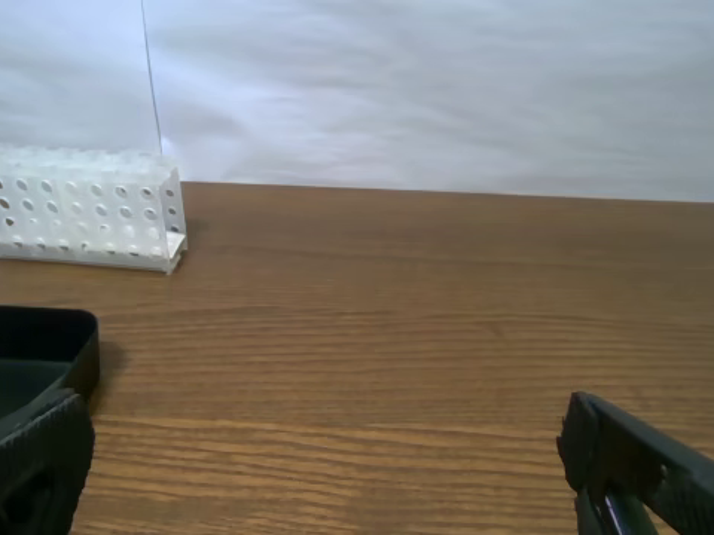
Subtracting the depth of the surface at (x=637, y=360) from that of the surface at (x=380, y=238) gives 5.3 inches.
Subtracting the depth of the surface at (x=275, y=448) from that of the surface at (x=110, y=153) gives 6.0 inches.
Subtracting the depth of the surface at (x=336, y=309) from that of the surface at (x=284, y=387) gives -3.1 inches.
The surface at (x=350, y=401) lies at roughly 12.8 inches from the camera.
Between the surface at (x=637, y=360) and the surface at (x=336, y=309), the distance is 9.4 inches.
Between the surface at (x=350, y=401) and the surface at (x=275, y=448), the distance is 2.4 inches.
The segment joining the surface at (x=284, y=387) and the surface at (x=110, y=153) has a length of 11.2 inches.
